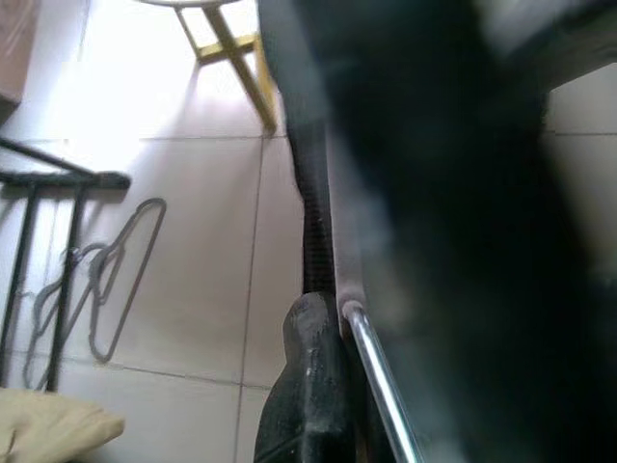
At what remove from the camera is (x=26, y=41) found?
1025 millimetres

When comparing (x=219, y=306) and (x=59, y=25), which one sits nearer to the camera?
(x=219, y=306)

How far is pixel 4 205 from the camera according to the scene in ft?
3.129

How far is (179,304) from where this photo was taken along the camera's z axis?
84.5 cm

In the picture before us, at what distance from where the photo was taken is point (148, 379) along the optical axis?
0.828m

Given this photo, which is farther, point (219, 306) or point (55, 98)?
point (55, 98)

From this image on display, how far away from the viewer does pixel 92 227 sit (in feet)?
2.985

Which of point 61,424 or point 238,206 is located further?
point 238,206

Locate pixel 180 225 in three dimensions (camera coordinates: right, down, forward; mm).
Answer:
(-290, -19, 874)

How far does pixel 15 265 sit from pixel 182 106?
0.543 metres

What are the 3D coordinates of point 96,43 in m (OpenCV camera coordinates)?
(-0.553, -0.495, 1.002)

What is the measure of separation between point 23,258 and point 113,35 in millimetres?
603

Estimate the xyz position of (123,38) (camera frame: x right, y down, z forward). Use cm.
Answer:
(-47.6, -50.3, 98.8)

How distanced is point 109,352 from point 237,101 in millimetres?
633

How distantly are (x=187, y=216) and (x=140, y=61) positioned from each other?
0.432 metres

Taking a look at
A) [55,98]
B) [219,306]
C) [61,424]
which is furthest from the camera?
[55,98]

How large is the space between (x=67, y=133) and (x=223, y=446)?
831mm

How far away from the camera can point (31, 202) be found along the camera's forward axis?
3.061 feet

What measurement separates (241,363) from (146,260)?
31.5 cm

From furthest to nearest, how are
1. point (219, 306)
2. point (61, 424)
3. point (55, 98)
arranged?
1. point (55, 98)
2. point (219, 306)
3. point (61, 424)

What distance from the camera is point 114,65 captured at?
0.980 m

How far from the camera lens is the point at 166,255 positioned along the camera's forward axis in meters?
0.867

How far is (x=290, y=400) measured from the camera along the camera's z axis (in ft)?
0.206
